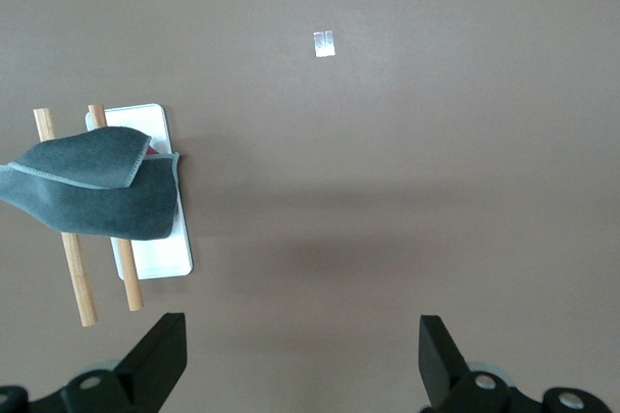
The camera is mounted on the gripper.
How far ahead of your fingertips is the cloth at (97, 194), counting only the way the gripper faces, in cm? Approximately 26.2 cm.
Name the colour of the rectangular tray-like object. White
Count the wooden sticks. There are two wooden sticks.
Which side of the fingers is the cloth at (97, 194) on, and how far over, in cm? From here, 24.1 cm left.
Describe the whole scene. A dark blue-grey cloth is draped over two wooden sticks and a white rectangular tray-like object on the left of a plain greyish-brown surface. A small shiny silver piece lies on its own near the top. Two black gripper fingers reach in from the bottom corners.
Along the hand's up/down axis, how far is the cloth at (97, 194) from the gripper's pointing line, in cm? About 1.6 cm up.
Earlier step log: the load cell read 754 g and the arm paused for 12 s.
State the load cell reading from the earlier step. 754 g
